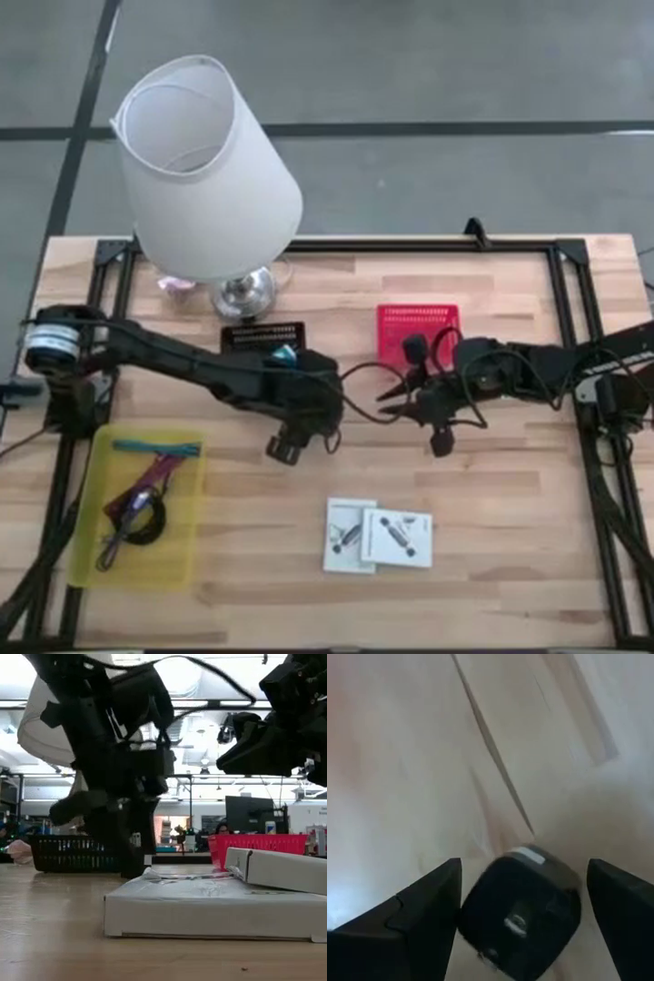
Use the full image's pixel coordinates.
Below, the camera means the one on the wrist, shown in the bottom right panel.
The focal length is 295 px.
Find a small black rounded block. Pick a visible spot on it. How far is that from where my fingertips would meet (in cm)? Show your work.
Where the fingertips would meet: at (526, 871), depth ≈ 11.0 cm
Small black rounded block: at (519, 913), depth ≈ 8.7 cm
Ahead = object depth - fingertip depth = 8.7 - 11.0 = -2.3 cm
Right of the fingertips ≈ -0.4 cm
Down from the fingertips ≈ 0.8 cm
Total distance = √(ahead² + right² + down²) = √((-2.3)² + (-0.4)² + 0.8²) = 2.5 cm
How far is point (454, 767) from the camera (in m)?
0.133
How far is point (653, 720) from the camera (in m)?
0.109
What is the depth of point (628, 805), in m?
0.113
